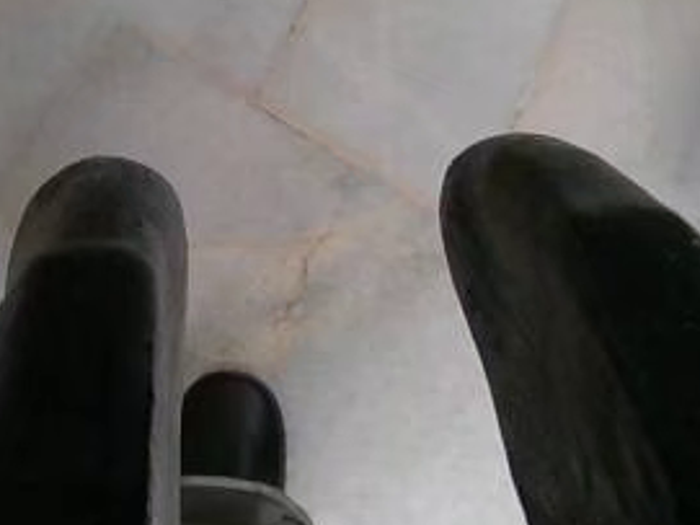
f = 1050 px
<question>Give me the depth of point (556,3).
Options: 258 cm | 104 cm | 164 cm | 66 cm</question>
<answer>66 cm</answer>
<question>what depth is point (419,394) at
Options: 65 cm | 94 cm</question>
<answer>65 cm</answer>
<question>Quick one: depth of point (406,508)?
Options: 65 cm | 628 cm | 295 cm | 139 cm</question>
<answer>65 cm</answer>
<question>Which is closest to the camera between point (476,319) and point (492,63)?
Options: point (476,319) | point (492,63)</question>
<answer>point (476,319)</answer>
